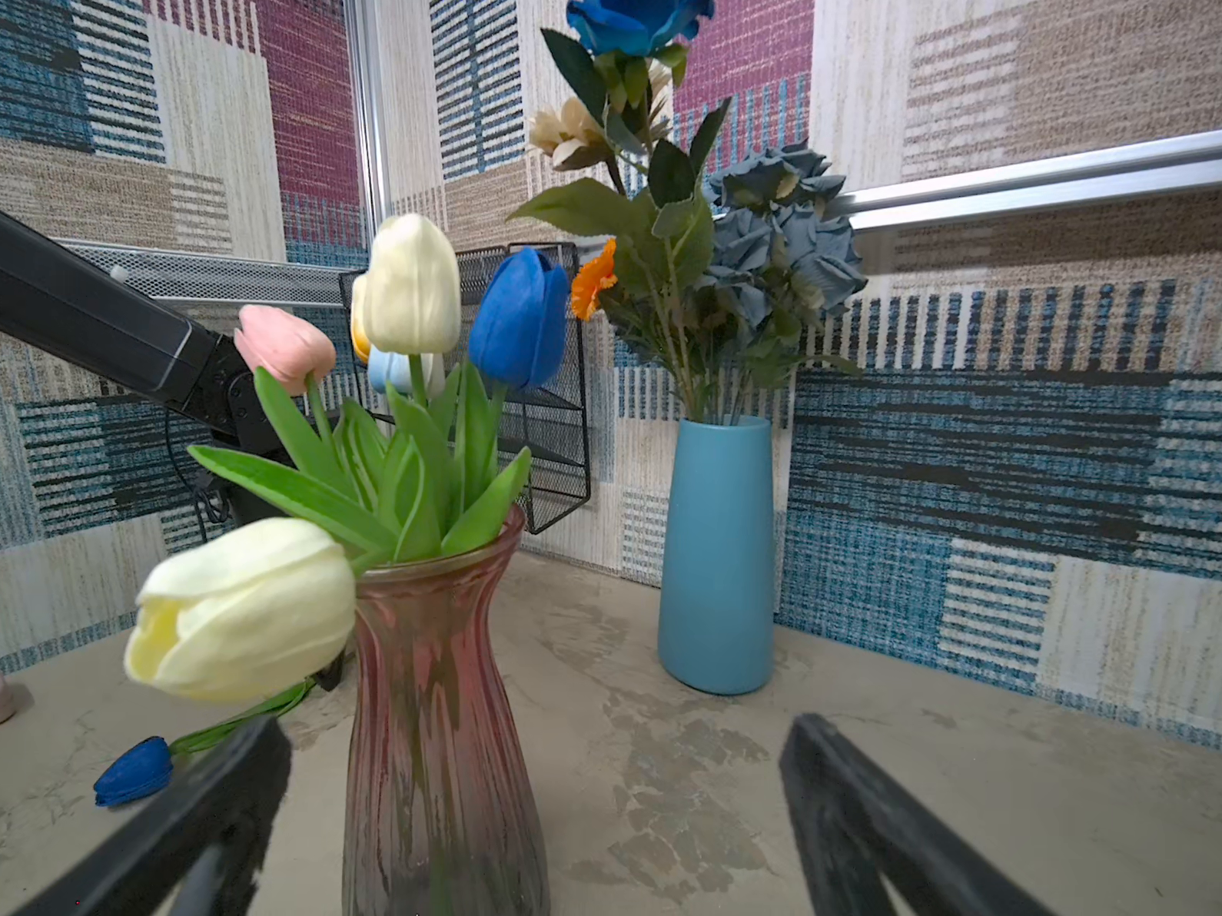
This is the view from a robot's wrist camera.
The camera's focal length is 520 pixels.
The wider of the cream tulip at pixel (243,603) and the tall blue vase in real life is the tall blue vase.
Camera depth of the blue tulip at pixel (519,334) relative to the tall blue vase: closer.
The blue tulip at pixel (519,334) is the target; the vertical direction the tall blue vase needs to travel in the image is up.
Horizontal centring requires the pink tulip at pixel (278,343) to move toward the right.
